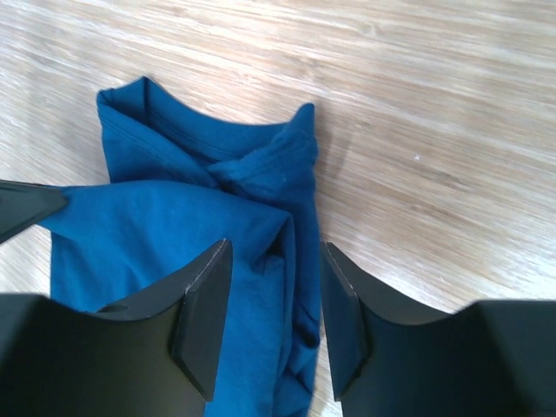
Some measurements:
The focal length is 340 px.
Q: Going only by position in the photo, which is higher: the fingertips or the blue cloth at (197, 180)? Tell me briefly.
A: The blue cloth at (197, 180) is higher in the photo.
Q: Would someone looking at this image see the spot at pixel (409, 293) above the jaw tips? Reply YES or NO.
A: NO.
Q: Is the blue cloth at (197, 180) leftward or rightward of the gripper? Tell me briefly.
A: In this image, the blue cloth at (197, 180) sits on the gripper's left.
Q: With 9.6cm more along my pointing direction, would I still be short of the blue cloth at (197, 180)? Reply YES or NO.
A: NO
